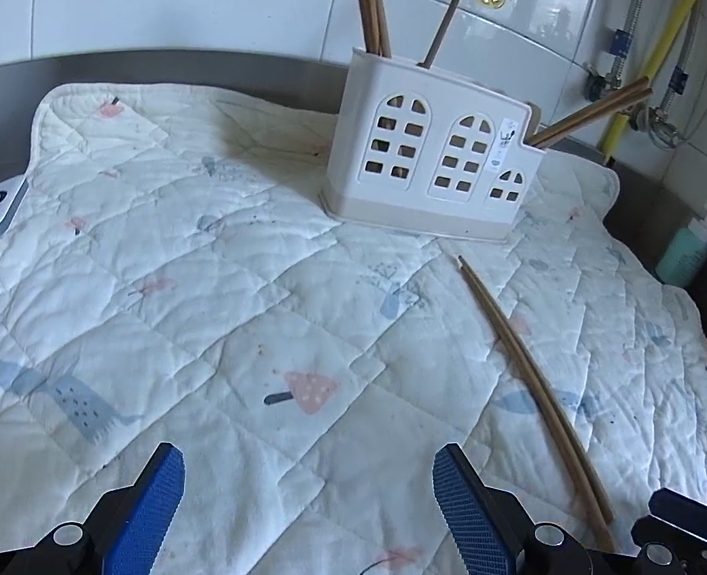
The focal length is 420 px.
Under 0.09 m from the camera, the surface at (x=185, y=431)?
No.
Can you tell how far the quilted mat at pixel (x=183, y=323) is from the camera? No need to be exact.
0.21 m.
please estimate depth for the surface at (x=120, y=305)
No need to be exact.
0.21 m.
